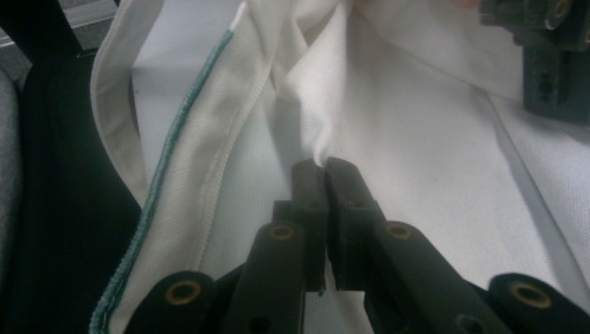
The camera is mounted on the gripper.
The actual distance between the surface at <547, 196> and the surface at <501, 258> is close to 3cm.
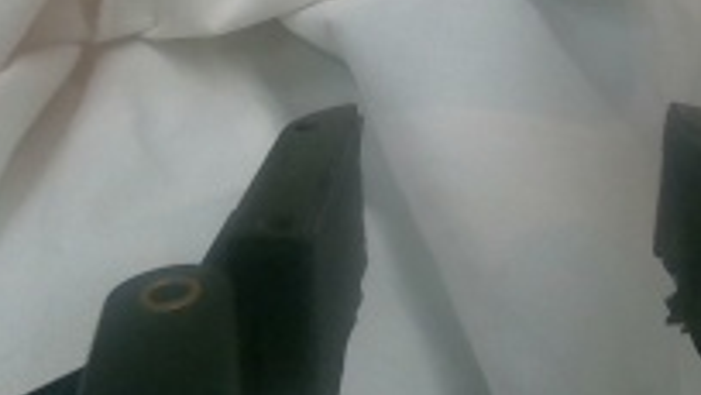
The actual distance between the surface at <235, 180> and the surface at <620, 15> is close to 13cm.
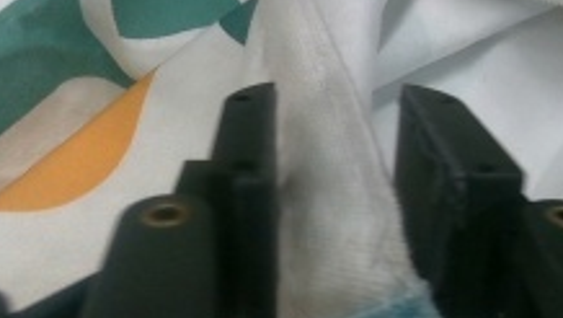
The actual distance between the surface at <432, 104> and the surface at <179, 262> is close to 6cm.
